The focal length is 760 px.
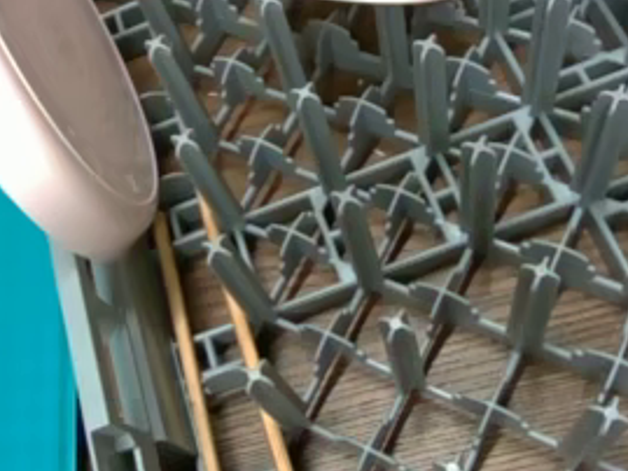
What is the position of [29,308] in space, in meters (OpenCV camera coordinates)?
(-0.152, 0.039, 0.394)

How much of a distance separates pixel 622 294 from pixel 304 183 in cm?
15.6

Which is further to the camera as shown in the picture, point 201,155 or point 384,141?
point 384,141

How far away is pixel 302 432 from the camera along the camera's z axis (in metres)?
0.331

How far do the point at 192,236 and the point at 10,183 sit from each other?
13.7 cm

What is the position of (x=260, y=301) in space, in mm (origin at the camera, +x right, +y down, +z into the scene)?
(-24, 29, 330)

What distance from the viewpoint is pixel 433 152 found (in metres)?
0.369

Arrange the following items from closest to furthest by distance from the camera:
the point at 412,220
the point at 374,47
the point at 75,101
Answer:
the point at 75,101, the point at 412,220, the point at 374,47

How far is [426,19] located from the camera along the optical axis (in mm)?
411

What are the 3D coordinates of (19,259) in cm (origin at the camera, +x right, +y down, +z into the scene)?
(-16.1, 1.4, 40.8)

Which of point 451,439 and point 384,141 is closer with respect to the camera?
point 451,439

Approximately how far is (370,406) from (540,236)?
0.111 metres

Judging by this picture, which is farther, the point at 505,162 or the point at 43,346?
the point at 43,346

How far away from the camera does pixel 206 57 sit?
1.421ft

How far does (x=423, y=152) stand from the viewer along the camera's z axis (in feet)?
1.221

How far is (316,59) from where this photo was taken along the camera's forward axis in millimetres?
401

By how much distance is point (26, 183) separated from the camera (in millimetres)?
247

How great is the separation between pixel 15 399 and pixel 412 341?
0.695ft

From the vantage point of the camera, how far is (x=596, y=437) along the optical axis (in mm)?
252

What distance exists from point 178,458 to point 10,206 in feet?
0.632

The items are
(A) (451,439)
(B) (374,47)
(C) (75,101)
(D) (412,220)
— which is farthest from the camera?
(B) (374,47)

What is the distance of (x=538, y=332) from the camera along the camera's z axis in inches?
11.85

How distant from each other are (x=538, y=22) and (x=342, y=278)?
5.39 inches
